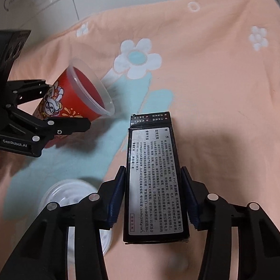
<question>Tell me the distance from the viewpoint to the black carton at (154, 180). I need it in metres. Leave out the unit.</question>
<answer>0.102</answer>
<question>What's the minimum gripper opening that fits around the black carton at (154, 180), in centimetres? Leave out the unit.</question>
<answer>4.1</answer>
